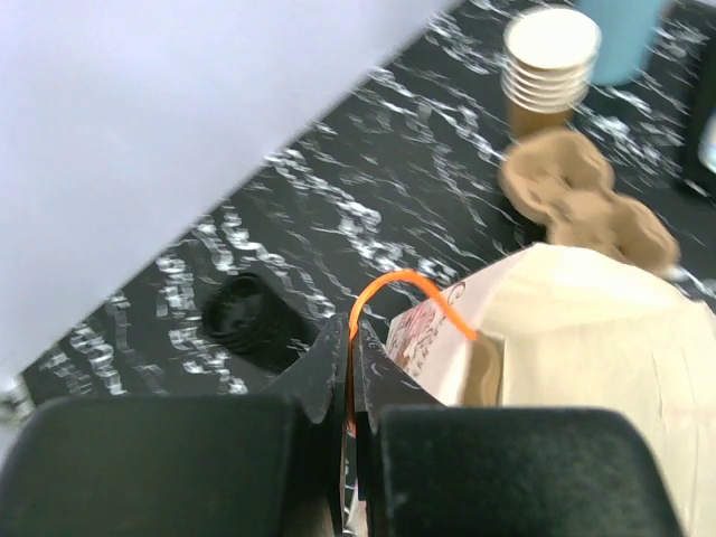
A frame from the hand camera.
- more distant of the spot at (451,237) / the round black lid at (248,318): The spot at (451,237).
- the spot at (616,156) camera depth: 22.2 inches.
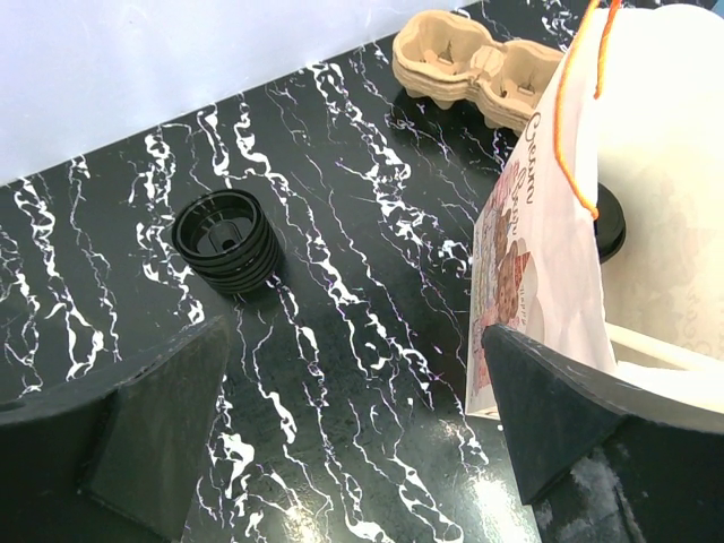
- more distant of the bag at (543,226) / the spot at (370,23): The spot at (370,23).
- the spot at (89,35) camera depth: 16.9 inches.
